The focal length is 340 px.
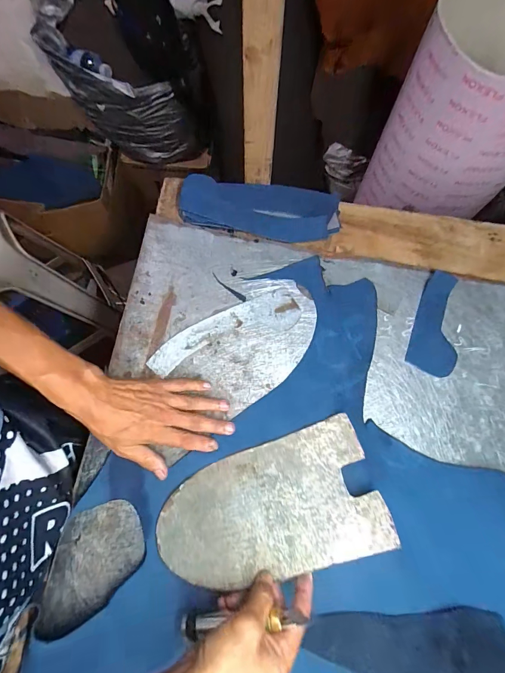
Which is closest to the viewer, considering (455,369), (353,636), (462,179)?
(353,636)

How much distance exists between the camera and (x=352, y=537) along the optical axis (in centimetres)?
37.7

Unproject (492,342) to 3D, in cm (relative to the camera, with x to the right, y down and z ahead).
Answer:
(32.7, 0.9, 46.6)

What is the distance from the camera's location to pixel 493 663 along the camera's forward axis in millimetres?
371

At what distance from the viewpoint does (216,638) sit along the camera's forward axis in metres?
0.297

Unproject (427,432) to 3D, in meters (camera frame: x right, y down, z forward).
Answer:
(0.224, 0.123, 0.439)

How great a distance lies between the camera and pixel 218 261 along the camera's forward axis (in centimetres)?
48.3

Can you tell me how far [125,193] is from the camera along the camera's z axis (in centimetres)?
134.1

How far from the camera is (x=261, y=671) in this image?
0.943ft

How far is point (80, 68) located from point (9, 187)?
66.3cm

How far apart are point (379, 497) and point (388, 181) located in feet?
2.387

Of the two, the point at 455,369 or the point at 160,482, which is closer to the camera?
the point at 160,482

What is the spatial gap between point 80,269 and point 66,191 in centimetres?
34.8

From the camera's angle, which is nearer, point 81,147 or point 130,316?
point 130,316

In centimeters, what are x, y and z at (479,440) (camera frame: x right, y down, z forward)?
(28.9, 13.3, 43.6)

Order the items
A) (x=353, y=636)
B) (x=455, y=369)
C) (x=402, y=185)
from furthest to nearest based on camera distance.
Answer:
1. (x=402, y=185)
2. (x=455, y=369)
3. (x=353, y=636)

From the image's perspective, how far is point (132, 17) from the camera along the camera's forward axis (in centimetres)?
94.9

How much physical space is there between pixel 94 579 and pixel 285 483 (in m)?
0.241

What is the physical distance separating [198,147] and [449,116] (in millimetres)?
882

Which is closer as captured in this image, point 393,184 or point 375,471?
point 375,471

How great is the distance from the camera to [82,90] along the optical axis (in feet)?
3.376

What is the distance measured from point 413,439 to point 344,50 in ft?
3.472

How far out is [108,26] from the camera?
105.4cm
